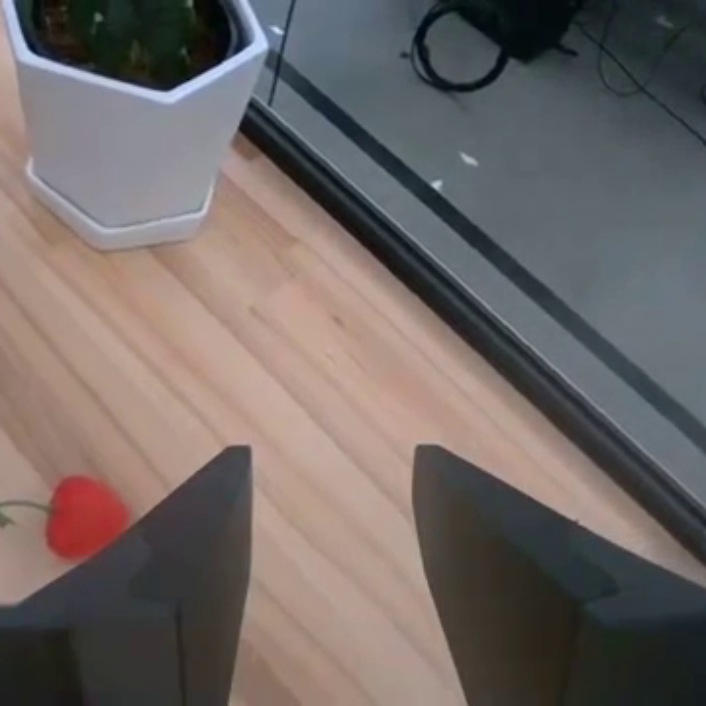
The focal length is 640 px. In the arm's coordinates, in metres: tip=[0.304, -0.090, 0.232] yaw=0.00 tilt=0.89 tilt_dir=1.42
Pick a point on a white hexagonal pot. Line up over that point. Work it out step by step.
White hexagonal pot: at (126, 140)
Where the gripper would land: (214, 635)
Gap right in the picture ~ -0.067 m
Gap up in the picture ~ 0.225 m
Picture right, in the arm's axes = (cos(yaw), sin(yaw)) = (cos(0.00), sin(0.00)) = (1.000, 0.000)
Picture up, in the arm's axes = (-sin(yaw), cos(yaw)) = (0.000, 1.000)
Move = gap right * picture right + gap up * picture up = -0.067 * (1.000, 0.000) + 0.225 * (0.000, 1.000) = (-0.067, 0.225) m
Goal = tip + move = (0.304, -0.090) + (-0.067, 0.225) = (0.237, 0.135) m
Distance to move = sqrt((-0.067)**2 + 0.225**2) = 0.235 m
Lined up before moving (within 0.02 m)? 0.235 >= 0.02, so no
